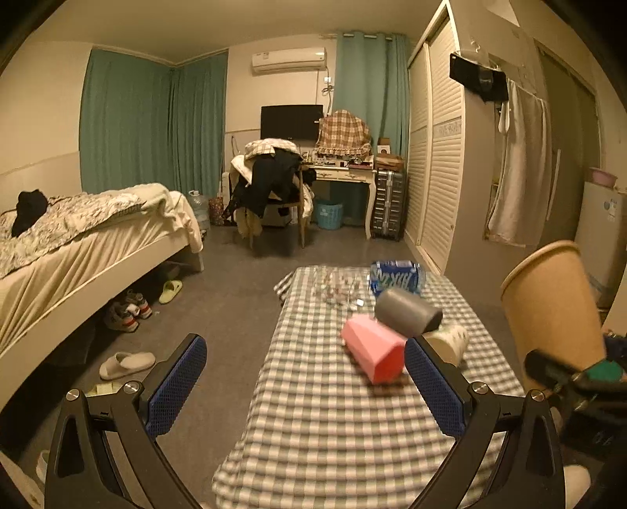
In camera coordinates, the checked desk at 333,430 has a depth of 9 inches.
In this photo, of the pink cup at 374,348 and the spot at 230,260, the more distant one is the spot at 230,260.
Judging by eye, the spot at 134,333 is 40 inches from the camera.
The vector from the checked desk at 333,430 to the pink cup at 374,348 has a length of 4 inches.
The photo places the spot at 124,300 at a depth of 41 inches.
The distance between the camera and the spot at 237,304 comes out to 52 inches.
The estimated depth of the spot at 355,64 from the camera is 79 inches.
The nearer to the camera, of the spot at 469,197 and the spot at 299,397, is the spot at 299,397.
